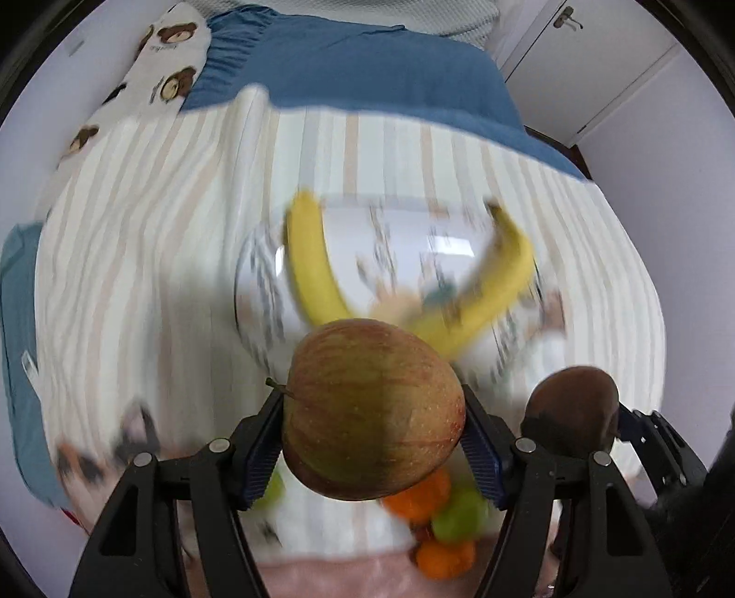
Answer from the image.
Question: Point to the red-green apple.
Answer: (371, 407)

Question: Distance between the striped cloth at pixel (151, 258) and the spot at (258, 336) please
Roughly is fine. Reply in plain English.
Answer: Estimated: 118 mm.

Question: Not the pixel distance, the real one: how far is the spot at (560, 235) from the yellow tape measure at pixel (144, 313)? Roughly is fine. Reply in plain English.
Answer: I can't tell, because I don't see any yellow tape measure.

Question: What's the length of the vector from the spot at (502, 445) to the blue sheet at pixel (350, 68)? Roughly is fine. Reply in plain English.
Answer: Somewhere around 1043 mm.

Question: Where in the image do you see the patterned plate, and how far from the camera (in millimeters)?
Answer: (415, 249), 254 mm

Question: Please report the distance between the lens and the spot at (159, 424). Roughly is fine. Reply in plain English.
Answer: Maybe 171 mm.

